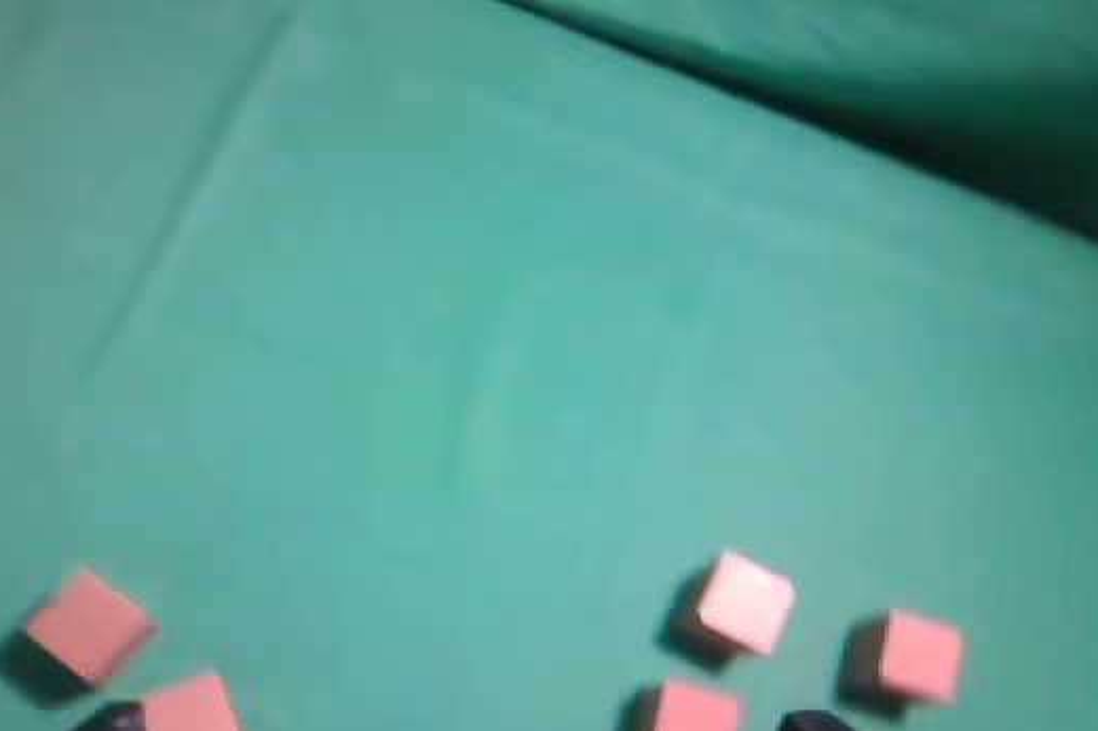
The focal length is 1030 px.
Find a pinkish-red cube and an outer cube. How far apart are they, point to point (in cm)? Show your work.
Pinkish-red cube: at (742, 611), depth ≈ 39.5 cm
Outer cube: at (689, 719), depth ≈ 38.7 cm
Difference across the image ≈ 4.5 cm
Depth difference = 39.5 − 38.7 = 0.8 cm
Total distance = √(difference across the image² + depth difference²) = √(4.5² + 0.8²) = 4.6 cm
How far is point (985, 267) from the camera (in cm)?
50.2
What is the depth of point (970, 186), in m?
0.526
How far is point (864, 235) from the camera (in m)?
0.497
